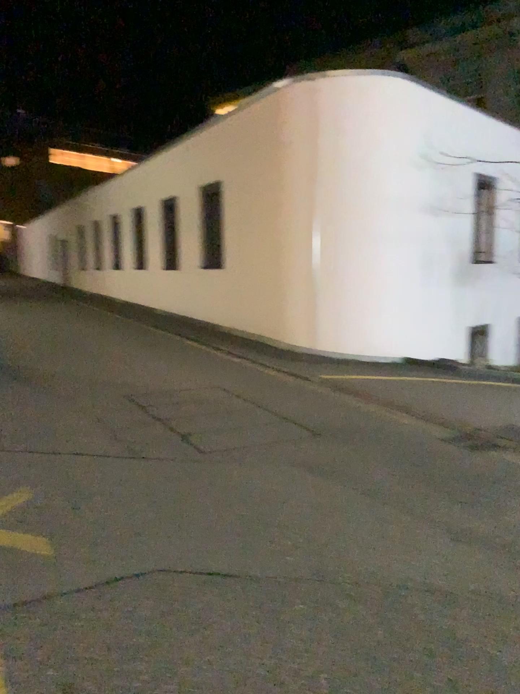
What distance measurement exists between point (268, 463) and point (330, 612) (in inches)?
74.2

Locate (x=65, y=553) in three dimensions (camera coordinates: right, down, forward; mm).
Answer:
(-1017, 1119, 3027)

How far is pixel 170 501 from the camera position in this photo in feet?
12.1

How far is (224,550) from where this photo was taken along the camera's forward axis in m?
3.10

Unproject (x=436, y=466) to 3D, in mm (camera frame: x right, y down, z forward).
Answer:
(1363, 975, 4441)

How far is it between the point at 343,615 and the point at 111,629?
1.01m

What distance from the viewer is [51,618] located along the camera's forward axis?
2492mm

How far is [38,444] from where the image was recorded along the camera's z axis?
464 centimetres

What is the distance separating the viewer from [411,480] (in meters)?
4.17

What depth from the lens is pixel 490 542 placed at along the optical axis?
129 inches

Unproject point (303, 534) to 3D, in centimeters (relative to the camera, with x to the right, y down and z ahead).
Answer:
(25, 112, 331)

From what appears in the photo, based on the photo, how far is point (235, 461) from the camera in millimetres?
4465

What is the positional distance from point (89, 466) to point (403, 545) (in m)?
2.30

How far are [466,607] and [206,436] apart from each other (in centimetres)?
276

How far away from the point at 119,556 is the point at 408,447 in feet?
8.98

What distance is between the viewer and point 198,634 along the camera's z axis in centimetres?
241

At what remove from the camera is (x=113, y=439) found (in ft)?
15.8
